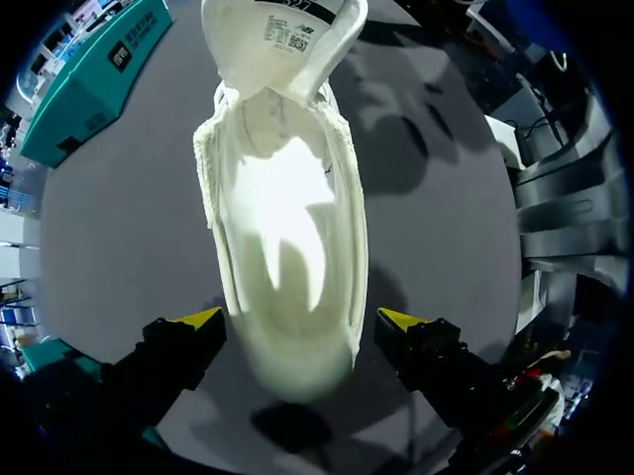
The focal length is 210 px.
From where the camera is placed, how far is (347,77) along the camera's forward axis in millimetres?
208

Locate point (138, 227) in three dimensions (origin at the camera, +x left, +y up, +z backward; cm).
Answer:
(19.4, 1.1, -17.8)

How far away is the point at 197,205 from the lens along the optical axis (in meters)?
0.184

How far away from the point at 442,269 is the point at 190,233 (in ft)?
0.850

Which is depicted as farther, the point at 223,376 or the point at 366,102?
the point at 366,102

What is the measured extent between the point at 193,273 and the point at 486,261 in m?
0.334

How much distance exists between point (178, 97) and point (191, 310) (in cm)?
26.9

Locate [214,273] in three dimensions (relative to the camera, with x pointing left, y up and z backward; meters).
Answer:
(0.089, -0.034, -0.179)

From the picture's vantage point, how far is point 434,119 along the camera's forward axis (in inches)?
8.17

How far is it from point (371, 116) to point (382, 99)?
3.8 cm

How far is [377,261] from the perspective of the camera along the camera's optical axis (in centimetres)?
18.7

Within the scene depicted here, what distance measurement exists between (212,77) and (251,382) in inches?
14.69

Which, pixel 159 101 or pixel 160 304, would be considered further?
pixel 159 101

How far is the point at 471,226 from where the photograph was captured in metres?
0.195

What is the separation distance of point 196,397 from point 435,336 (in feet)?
0.842

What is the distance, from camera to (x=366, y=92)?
0.676ft

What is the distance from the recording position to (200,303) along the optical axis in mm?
176

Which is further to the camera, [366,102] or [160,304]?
[366,102]

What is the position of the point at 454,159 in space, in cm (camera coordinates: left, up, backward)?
(-17.9, 9.6, -20.3)

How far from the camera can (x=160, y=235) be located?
0.587ft

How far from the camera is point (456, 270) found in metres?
0.189
